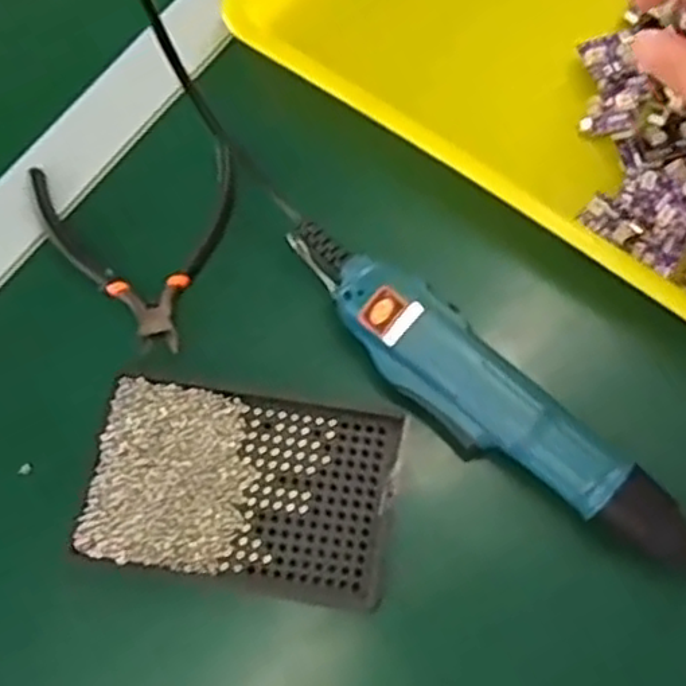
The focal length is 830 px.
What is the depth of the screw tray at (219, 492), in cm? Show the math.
Edges: (93, 467), (386, 514)
True size across the line of sight ≈ 13.2 cm
Size in pixels = √((386 − 93)² + (514 − 467)²) = 297 px
Depth = focal length × true size ÷ size in pixels = 830 × 13.2 ÷ 297 = 36.9 cm
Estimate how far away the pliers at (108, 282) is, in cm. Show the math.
Edges: (30, 168), (177, 352)
True size across the line of sight ≈ 11.8 cm
Size in pixels = √((177 − 30)² + (352 − 168)²) = 236 px
Depth = focal length × true size ÷ size in pixels = 830 × 11.8 ÷ 236 = 41.5 cm
